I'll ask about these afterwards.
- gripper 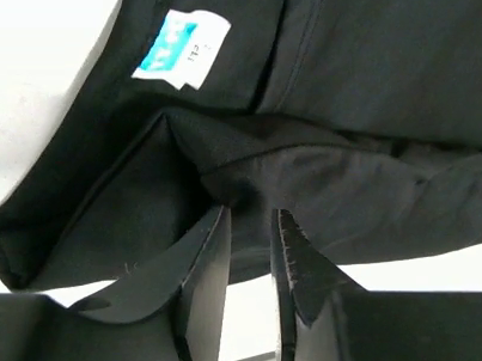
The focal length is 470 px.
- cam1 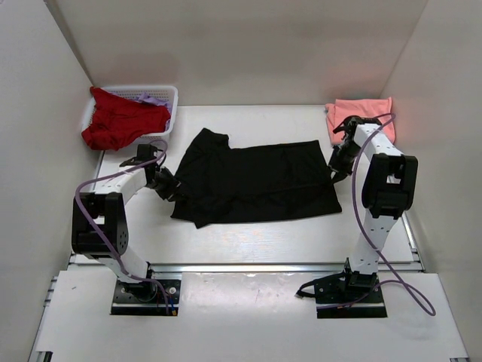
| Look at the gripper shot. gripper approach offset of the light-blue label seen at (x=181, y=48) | 4 centimetres |
